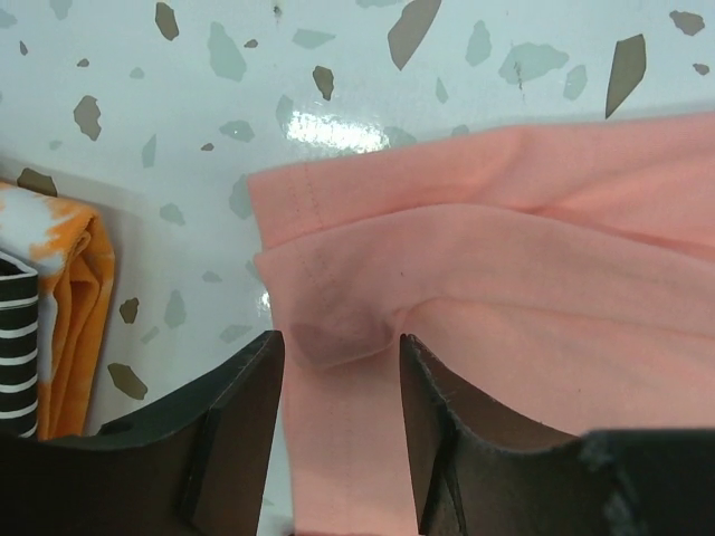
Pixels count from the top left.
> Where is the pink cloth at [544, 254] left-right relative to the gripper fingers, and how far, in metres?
Right by 0.072 metres.
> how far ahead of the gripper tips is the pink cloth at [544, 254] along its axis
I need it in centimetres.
2.6 centimetres.
